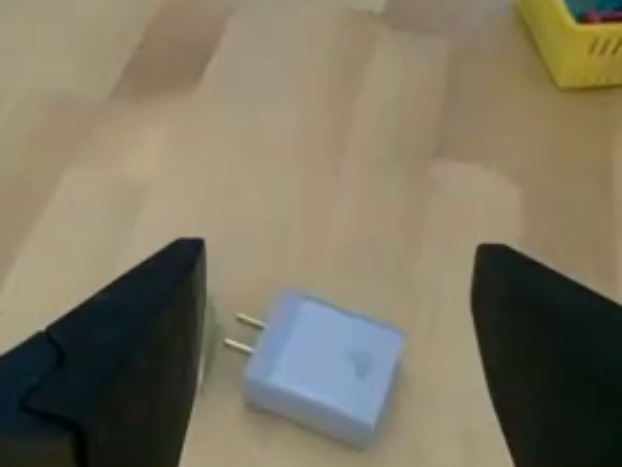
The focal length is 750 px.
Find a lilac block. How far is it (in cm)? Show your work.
Location: (326, 363)
Edges: (253, 340), (390, 392)
Size in the image = sqrt((390 - 253)^2 + (392 - 340)^2) = 147 px
Real size: about 5.7 cm
Distance = focal length * real size / size in the image = 750 * 5.7 / 147 = 29.1 cm
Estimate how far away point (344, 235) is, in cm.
37.1
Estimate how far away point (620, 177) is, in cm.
39.9
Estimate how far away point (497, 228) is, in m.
0.376
